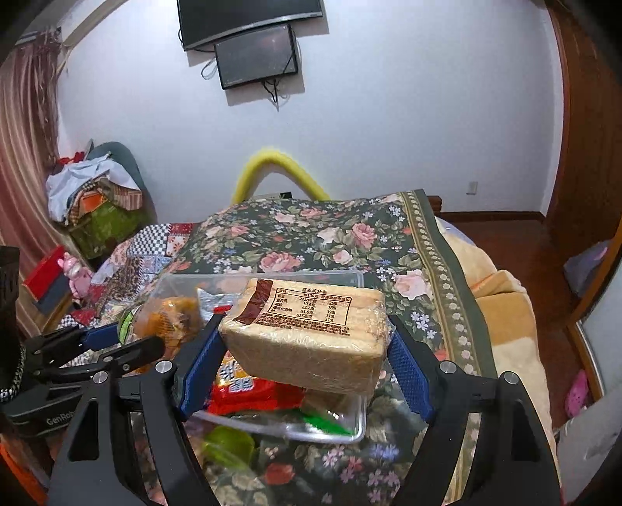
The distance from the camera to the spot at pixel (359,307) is 106mm.
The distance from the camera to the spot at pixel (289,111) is 1089mm.
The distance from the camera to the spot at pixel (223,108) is 1077mm.
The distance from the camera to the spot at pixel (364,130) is 1133mm.
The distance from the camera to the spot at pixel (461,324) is 234mm.
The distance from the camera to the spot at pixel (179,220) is 1536mm.
